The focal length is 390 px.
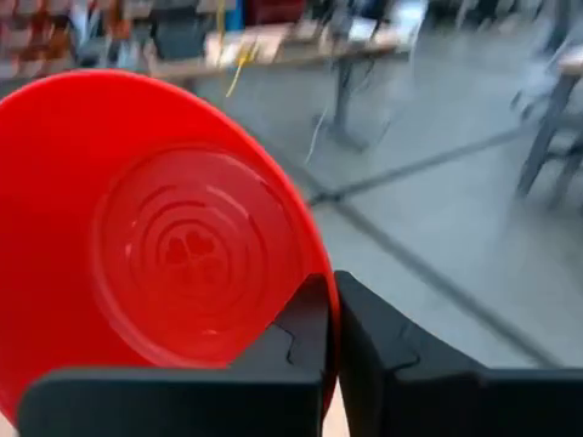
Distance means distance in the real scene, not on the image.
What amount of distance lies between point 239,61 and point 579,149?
76.63 inches

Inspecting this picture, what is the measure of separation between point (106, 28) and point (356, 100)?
2242 millimetres

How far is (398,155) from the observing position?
274.4 centimetres

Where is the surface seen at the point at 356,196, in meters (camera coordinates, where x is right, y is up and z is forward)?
(0.393, 0.136, 2.379)

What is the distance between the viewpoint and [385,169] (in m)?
2.597

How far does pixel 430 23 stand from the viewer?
194.73 inches

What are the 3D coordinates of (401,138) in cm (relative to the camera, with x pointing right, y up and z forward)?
(82.6, 59.8, 295.1)

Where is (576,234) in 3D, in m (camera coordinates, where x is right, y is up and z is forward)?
(1.505, -0.087, 2.063)

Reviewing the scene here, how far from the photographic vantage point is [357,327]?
0.249 ft

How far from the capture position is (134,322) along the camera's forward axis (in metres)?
0.148

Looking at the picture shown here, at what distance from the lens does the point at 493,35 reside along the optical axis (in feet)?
16.171

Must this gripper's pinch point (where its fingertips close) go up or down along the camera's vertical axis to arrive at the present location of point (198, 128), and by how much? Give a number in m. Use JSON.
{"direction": "up", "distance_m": 0.047}

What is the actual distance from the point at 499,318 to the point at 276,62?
1.715 meters

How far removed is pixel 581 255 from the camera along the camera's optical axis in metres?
1.934

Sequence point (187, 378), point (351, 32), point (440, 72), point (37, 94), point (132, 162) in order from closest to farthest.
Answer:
point (187, 378) → point (37, 94) → point (132, 162) → point (351, 32) → point (440, 72)

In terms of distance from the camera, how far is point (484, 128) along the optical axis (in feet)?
9.986

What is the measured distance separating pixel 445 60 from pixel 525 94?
3.983 ft

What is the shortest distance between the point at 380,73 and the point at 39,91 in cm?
423.8

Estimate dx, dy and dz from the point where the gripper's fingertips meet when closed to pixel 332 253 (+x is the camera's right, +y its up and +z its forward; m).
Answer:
(0.194, -0.155, 1.858)

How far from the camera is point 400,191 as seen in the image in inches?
94.87

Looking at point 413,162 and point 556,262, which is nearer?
point 556,262

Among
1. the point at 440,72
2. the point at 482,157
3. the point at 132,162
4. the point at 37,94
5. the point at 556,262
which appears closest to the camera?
the point at 37,94

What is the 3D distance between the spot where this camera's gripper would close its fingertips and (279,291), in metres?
0.029

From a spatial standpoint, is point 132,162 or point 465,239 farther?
point 465,239

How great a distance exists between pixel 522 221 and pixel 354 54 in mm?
1375

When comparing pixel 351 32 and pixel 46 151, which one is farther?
pixel 351 32

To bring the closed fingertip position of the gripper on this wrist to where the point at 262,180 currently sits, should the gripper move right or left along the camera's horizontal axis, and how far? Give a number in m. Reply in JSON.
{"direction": "left", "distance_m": 0.018}
